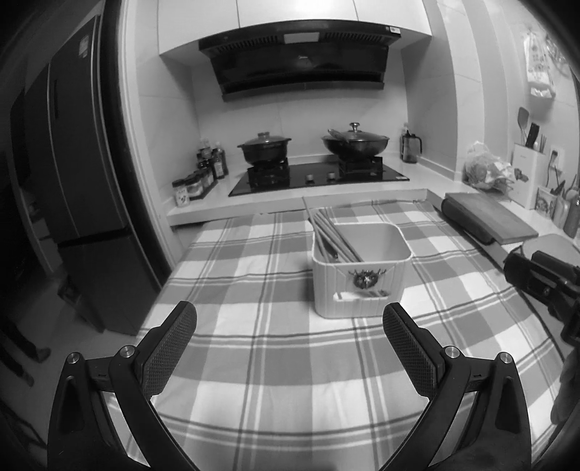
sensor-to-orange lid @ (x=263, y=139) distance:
91 centimetres
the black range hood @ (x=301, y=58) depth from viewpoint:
81 centimetres
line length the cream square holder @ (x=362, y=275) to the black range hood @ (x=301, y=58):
104 centimetres
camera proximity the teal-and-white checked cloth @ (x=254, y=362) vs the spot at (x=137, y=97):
the teal-and-white checked cloth @ (x=254, y=362)
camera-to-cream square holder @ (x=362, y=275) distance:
31 centimetres
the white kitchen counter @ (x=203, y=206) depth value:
81 centimetres
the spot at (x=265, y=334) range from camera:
36 centimetres
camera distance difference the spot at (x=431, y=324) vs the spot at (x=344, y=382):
5 centimetres
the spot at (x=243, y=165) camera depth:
126 centimetres
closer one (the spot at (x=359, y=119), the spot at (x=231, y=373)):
the spot at (x=231, y=373)
